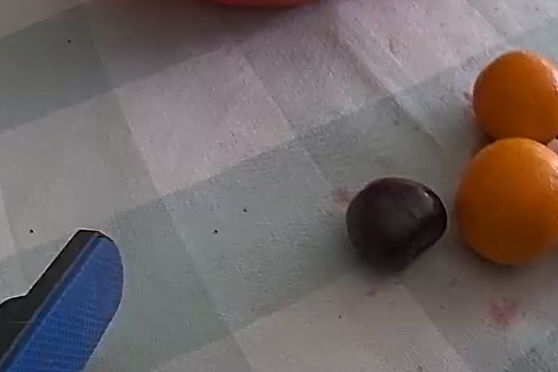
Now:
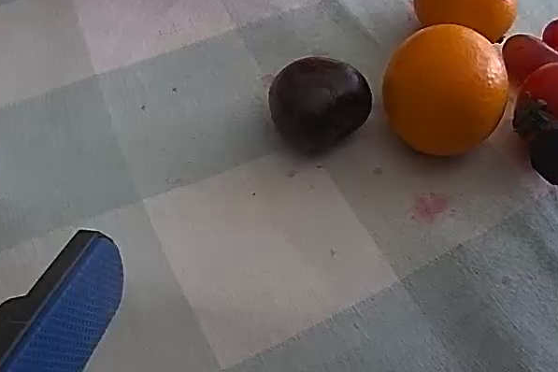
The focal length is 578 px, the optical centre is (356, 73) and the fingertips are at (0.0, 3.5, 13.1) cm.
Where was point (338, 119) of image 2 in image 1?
[416, 240]
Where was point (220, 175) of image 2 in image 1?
[303, 299]
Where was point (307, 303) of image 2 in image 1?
out of view
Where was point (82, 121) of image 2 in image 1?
[154, 247]
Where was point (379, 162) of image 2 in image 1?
[453, 272]
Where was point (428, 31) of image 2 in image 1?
[497, 146]
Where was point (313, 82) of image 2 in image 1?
[393, 207]
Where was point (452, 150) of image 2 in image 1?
[523, 259]
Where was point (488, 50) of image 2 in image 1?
[555, 163]
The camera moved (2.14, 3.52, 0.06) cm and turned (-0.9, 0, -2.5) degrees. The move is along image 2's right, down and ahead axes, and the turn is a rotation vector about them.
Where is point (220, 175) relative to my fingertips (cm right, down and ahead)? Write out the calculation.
Match in image 1: (303, 299)
Lens distortion: too large to triangulate
Depth ≈ 16.5 cm
Right of the camera = (x − centre x) × depth / focal length = (220 − 356) × 16.5 / 578 = -3.9 cm
Down from the camera = (y − centre y) × depth / focal length = (175 − 73) × 16.5 / 578 = 2.9 cm
From the fingertips = (right, down, depth) − fingertips = (-3.9, 2.9, 16.5) − (0.0, 3.5, 13.1) = (-3.9, -0.6, 3.4) cm
If I closed now, would that point be between the fingertips? no
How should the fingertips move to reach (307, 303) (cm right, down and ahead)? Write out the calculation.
Match in image 1: out of view, so can't triangulate
Depth ≈ 14.2 cm
Right of the camera ≈ -1.3 cm
Down from the camera ≈ 6.0 cm
From the fingertips = (right, down, depth) − fingertips = (-1.3, 6.0, 14.2) − (0.0, 3.5, 13.1) = (-1.3, 2.5, 1.1) cm
If I closed now, would that point be between the fingertips? no
